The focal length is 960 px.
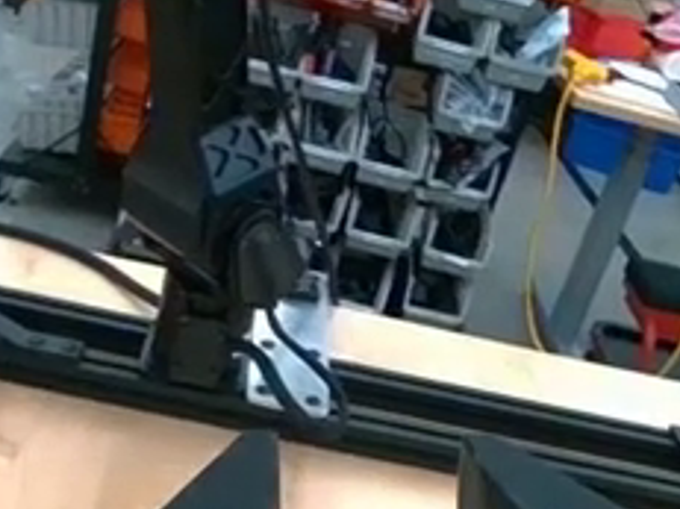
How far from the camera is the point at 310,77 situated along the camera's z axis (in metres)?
2.053

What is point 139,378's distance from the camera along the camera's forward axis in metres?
0.538

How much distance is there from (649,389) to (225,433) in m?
0.347

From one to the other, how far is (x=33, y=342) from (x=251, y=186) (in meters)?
0.161

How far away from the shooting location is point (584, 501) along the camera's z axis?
0.085 metres

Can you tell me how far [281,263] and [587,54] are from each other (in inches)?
79.31

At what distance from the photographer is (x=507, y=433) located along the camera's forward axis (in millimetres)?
598

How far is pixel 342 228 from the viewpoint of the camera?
2204 millimetres

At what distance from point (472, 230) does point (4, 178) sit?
1322 mm

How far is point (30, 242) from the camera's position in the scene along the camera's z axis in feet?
2.237

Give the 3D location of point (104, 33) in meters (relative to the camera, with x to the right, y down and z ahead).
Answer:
(-0.611, -0.566, 2.429)

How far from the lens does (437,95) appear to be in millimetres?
2103

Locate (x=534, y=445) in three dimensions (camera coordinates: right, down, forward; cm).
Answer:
(11.8, 11.9, 58.9)

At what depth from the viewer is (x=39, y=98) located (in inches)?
104.90

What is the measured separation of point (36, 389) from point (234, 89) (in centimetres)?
21.0

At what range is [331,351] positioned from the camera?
0.629 m

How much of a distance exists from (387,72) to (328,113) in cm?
15.8

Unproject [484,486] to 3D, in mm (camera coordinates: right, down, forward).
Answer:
(14, 23, 93)
